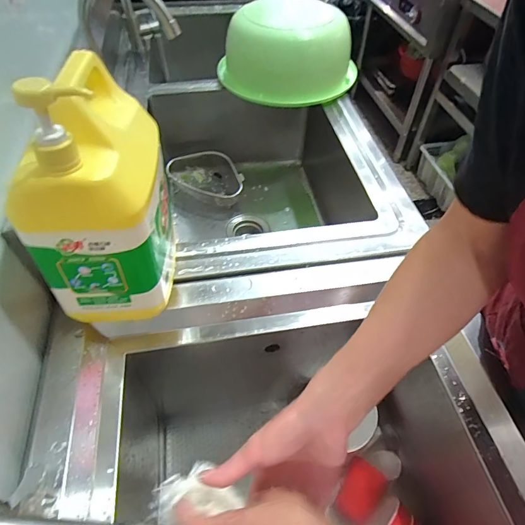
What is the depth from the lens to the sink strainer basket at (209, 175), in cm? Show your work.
Opposite edges: (167, 162), (244, 181)
Actual span across the line of sight: about 21.6 cm
Span in pixels = sqrt((244 - 167)^2 + (181 - 162)^2) = 79 px
Focal length: about 370 px
Distance from the camera = focal length * actual span / span in pixels = 370 * 21.6 / 79 = 101.2 cm
